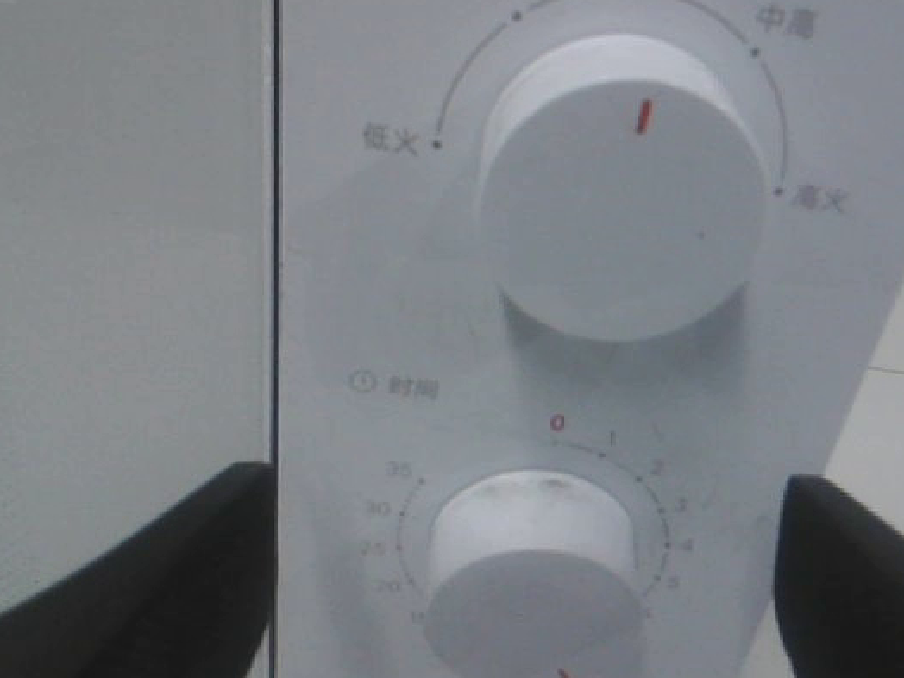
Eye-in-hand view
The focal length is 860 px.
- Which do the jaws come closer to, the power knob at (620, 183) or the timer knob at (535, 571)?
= timer knob
